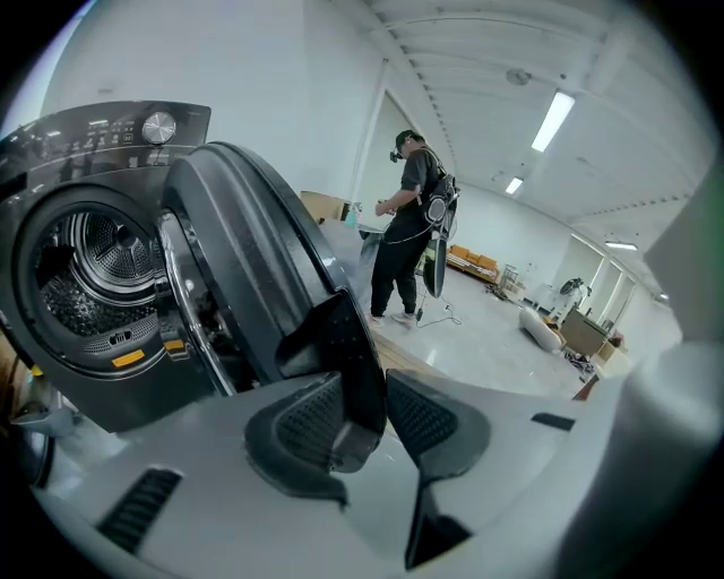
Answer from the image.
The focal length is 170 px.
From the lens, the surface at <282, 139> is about eighty-four centimetres away.
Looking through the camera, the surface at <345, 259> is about one hundred thirty-three centimetres away.
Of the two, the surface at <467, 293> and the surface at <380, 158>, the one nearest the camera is the surface at <380, 158>.
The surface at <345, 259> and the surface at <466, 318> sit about one hundred eighty-eight centimetres from each other.
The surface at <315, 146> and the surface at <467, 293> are three hundred forty-two centimetres apart.
